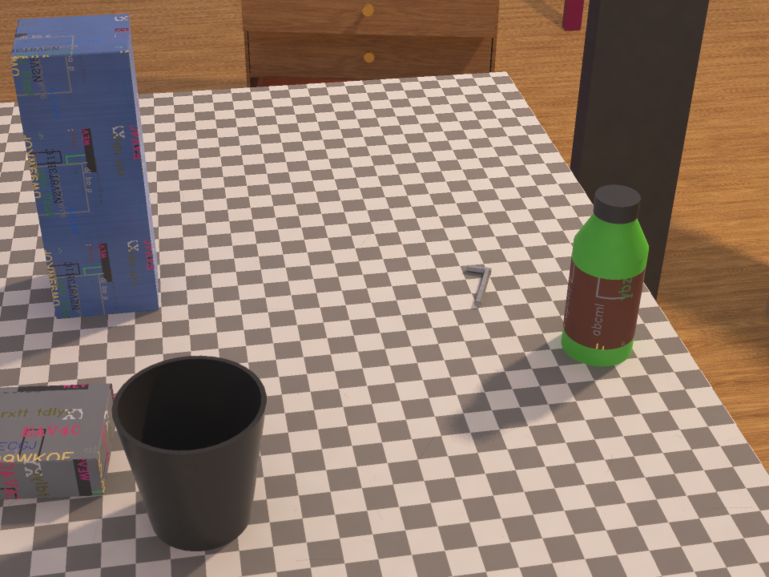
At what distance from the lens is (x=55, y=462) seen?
2.264 feet

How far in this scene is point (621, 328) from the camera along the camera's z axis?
80.5cm

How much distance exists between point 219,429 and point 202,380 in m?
0.035

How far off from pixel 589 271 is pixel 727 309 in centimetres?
181.3

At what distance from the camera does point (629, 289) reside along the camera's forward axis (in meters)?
0.788

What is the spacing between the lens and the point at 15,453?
2.279 ft

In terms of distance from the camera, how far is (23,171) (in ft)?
3.433

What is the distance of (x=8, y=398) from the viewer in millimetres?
737

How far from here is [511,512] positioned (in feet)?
2.302

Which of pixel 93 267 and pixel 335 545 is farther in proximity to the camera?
pixel 93 267

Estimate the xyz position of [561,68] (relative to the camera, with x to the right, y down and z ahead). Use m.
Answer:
(0.540, -0.672, 3.546)

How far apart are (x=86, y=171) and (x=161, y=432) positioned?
0.687 feet

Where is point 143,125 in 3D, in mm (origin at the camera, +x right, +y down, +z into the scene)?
(-234, -158, 1127)

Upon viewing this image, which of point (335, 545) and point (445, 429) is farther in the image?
point (445, 429)

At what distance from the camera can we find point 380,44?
8.877 ft

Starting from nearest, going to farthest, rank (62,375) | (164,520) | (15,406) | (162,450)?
(162,450)
(164,520)
(15,406)
(62,375)

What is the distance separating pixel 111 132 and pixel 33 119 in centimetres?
5.1
